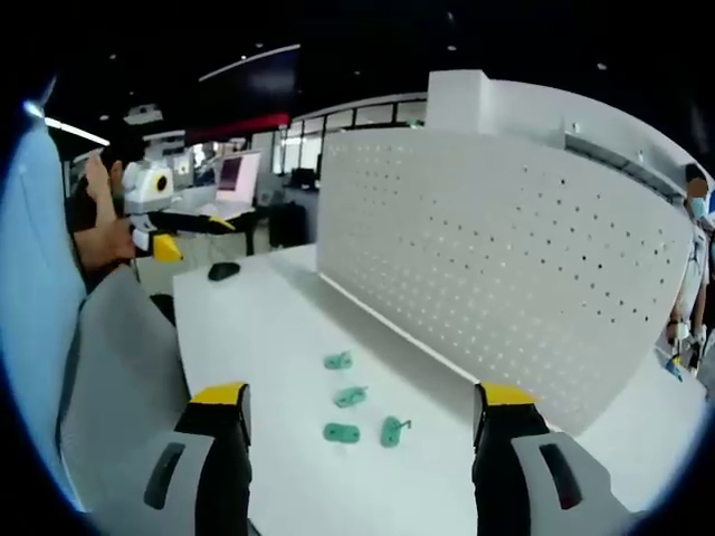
In this picture, how far from the camera is the point at x=489, y=275? Use a full sentence.
From the viewpoint of this photo, the point at x=489, y=275 is 11.6 inches away.

From where the camera sits, does the point at x=440, y=104 lie nearer than the point at x=371, y=158?
no

From the camera's point of view, is the point at x=479, y=309 more than 5.1 inches away?
yes

Need the closer of the point at x=228, y=403 and the point at x=563, y=289 to the camera. Use a full sentence.
In the depth comparison of the point at x=228, y=403 and the point at x=563, y=289, the closer one is the point at x=228, y=403.

What's the range from the camera to the point at x=447, y=304? Use a full sentence.
The camera sees the point at x=447, y=304 at a depth of 14.1 inches.

What's the 3D distance the point at x=479, y=309 to the point at x=447, y=304? Use a full sentence.
Measured point to point, the point at x=479, y=309 and the point at x=447, y=304 are 2.2 inches apart.

So how far is the point at x=489, y=275 from the point at x=371, y=158? Use a full sentence.
As the crow flies, the point at x=489, y=275 to the point at x=371, y=158 is 11.6 inches.

